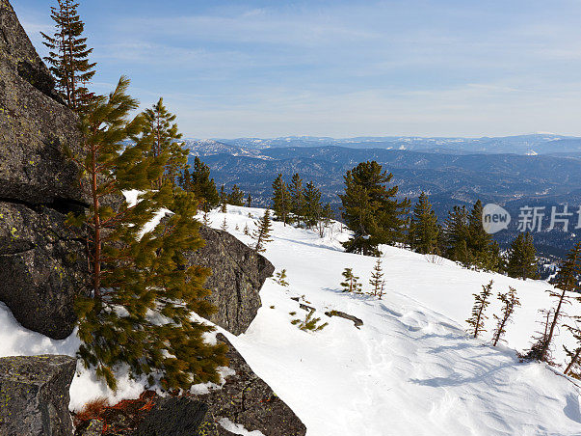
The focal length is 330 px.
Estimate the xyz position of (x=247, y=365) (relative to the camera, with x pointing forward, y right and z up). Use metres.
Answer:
(7.66, -0.96, -3.33)

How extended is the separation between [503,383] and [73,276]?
12.7 m

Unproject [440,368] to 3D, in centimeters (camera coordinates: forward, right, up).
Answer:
(1192, 552, -551)

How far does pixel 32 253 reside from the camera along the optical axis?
240 inches

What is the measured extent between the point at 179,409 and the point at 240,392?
227 centimetres

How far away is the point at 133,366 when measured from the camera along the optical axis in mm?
6482

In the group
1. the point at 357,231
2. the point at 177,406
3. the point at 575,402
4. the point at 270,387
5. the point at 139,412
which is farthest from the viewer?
the point at 357,231

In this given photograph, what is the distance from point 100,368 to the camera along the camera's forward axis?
19.9 feet

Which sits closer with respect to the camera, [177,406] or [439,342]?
[177,406]

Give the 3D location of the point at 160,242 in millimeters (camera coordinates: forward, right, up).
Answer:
(6430, -2412, -460)

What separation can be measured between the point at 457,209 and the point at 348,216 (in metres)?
31.4

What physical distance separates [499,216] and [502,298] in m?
46.4

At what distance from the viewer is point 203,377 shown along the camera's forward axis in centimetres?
654

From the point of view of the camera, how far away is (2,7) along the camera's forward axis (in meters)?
6.42

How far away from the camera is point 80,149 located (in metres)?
6.94

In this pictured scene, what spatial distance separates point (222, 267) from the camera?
10141 mm

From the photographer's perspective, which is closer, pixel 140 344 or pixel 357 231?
pixel 140 344

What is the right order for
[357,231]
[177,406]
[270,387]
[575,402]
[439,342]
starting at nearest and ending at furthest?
[177,406] → [270,387] → [575,402] → [439,342] → [357,231]

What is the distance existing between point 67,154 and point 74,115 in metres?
1.10

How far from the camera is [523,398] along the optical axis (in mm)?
9970

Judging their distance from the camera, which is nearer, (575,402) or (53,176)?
(53,176)

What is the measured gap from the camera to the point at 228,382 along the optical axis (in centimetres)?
703

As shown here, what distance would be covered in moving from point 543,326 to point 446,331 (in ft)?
29.7
